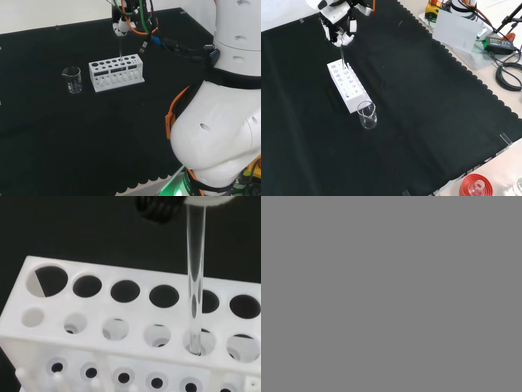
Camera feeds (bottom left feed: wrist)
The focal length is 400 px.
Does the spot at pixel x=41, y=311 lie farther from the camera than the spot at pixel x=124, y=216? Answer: No
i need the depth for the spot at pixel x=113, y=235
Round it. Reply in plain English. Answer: The camera is 44 cm from the spot at pixel x=113, y=235.
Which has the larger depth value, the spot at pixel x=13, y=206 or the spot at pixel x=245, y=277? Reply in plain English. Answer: Probably the spot at pixel x=13, y=206.
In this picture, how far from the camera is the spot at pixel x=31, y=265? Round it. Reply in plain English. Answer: 31 cm from the camera.
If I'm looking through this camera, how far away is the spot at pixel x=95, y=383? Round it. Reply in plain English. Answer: The camera is 28 cm from the spot at pixel x=95, y=383.
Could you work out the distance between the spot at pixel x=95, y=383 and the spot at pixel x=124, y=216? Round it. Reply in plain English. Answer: Just about 24 cm.
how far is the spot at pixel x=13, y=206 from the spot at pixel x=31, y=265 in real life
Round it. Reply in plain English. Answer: It comes to 19 cm.
